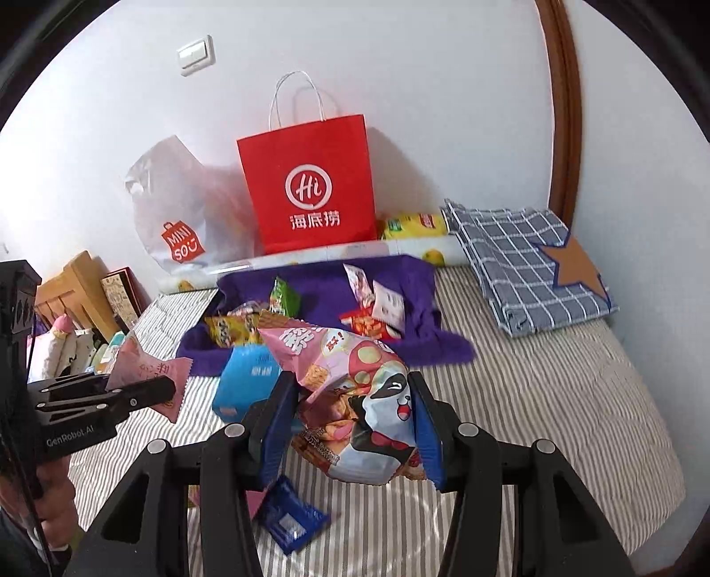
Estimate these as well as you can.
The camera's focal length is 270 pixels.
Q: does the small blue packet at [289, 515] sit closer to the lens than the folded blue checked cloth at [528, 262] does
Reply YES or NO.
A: YES.
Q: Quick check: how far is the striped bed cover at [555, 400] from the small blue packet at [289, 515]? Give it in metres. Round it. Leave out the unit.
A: 0.30
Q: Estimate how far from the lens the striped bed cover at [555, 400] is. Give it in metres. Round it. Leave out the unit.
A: 0.24
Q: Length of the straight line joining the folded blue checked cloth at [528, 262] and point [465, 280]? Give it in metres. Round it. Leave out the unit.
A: 0.12
